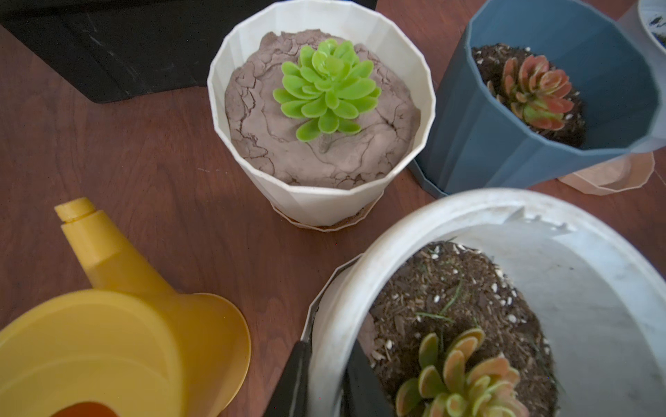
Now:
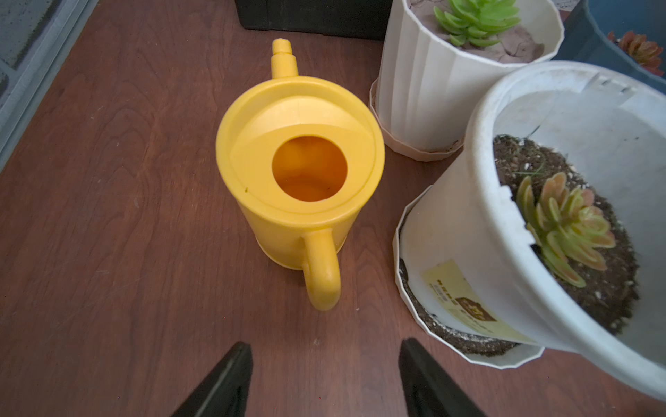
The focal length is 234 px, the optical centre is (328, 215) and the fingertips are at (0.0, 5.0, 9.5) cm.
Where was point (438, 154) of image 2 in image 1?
[347, 224]
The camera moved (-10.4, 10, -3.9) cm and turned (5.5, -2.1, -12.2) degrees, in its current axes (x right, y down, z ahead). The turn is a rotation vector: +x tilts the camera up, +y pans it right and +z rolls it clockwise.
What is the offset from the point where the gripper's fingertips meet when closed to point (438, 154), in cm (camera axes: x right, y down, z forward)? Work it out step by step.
In image 1: (347, 224)
Lens distortion: small
Corrected for the turn = (347, 224) rotated by (-5.5, 2.1, 12.2) degrees = (351, 251)
Shift in y = 251 − 154 = 97 px
Pixels from centre = 251 − 215 = 36 px
Depth = (focal length × move down − pixels from centre × move ahead) / shift = (234 × 10 − 36 × (-3.9)) / 97 = (2340 − (-140.4)) / 97 = 2480.4 / 97 = 25.6 cm
Right of the camera ≈ 12.1 cm
Down from the camera ≈ -6.2 cm
From the fingertips = (right, down, depth) − fingertips = (12.1, -6.2, 25.6) − (0.0, 5.0, 9.5) = (12.1, -11.2, 16.1) cm
Would the fingertips close on that exact spot? no
